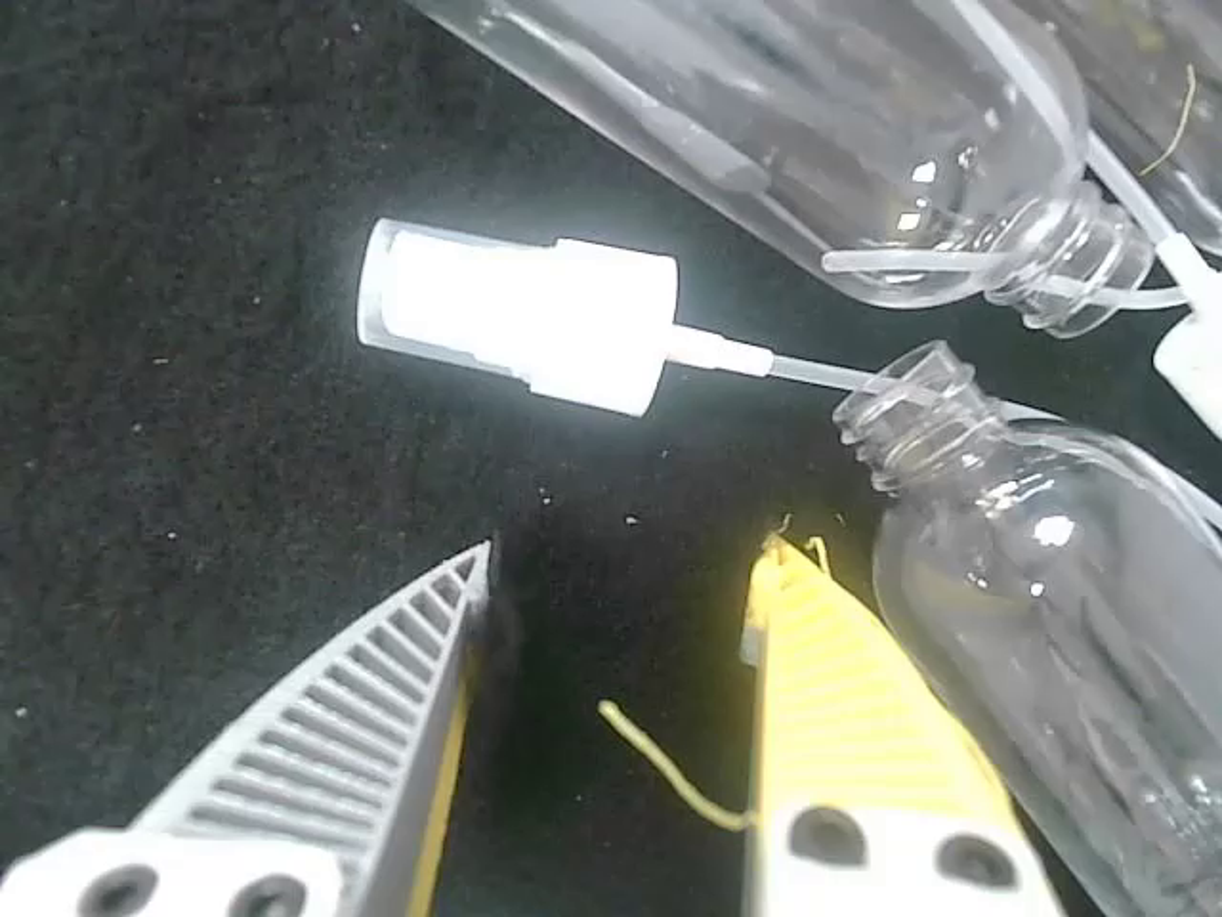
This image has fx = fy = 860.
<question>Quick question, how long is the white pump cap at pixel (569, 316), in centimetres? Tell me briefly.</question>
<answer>That's around 5.0 cm.</answer>
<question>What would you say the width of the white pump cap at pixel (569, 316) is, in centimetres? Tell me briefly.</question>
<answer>I'd put it at 2.1 cm.</answer>
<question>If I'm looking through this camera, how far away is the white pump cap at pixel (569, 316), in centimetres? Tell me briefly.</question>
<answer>13.8 cm, roughly.</answer>
